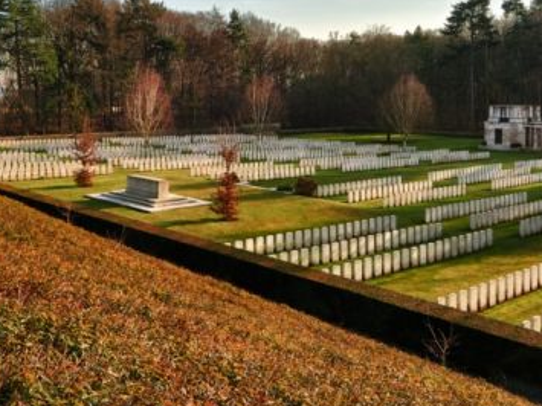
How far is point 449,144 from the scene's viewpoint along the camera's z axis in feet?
174

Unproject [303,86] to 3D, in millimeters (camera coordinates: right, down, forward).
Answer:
(3168, -12619, 65657)

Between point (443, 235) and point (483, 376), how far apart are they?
10.8 meters

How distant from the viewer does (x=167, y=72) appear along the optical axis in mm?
57567

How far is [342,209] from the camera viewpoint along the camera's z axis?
24747 mm

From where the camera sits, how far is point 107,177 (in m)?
31.0

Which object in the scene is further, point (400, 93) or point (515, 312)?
point (400, 93)

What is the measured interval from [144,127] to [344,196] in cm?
1516

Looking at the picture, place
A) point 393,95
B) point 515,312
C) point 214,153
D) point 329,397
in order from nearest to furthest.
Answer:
point 329,397
point 515,312
point 214,153
point 393,95

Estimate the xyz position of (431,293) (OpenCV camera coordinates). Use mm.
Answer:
(3708, 2021, 15926)

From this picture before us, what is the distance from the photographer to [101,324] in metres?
6.19

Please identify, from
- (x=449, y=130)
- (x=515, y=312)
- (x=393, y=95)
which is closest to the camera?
(x=515, y=312)

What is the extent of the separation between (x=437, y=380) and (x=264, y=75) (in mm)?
56839

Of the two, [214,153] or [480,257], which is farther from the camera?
[214,153]

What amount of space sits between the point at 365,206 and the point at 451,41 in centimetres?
4124

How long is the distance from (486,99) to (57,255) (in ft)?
197

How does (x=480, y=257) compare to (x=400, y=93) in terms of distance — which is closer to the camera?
(x=480, y=257)

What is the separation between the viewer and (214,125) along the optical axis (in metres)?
59.7

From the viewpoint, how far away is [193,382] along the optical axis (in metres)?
5.40

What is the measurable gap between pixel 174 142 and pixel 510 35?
35.1m

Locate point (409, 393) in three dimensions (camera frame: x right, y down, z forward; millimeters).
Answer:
(1500, 2060, 7662)

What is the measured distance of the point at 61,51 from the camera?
5222 cm

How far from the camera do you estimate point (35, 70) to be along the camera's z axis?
166 ft
